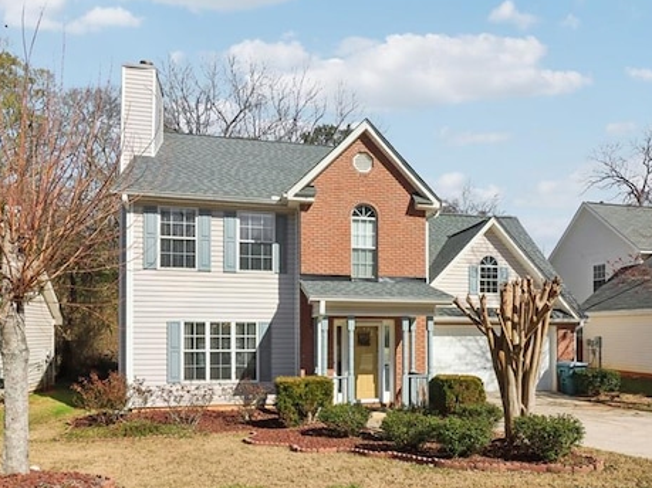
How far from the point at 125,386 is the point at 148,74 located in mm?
8991

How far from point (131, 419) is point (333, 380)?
4705 millimetres

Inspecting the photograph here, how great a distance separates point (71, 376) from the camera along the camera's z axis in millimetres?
29272

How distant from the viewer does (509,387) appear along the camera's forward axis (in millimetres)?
11518

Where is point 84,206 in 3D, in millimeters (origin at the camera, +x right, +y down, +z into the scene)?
(-3304, -516, 9657)

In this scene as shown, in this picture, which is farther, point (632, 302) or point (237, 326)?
point (632, 302)

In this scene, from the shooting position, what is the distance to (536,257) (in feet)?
78.4

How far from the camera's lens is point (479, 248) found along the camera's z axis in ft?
74.5

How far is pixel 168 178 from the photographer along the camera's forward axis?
1852 centimetres

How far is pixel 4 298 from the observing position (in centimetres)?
924

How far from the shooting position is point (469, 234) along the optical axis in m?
22.8

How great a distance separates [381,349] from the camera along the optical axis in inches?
745

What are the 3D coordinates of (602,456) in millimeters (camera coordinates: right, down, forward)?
(4636, 3554, 11523)

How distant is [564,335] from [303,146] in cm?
1095

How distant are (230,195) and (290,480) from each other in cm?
973

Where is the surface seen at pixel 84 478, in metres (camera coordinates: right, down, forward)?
(-3.23, 3.15, 9.45)

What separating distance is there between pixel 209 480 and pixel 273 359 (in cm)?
841

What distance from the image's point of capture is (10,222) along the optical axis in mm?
9205

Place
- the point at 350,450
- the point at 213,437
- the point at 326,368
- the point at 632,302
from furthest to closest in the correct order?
the point at 632,302
the point at 326,368
the point at 213,437
the point at 350,450

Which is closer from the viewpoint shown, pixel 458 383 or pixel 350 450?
pixel 350 450

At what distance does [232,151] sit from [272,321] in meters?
5.62

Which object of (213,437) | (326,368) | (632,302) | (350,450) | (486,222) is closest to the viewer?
(350,450)

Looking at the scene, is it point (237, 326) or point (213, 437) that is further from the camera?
point (237, 326)
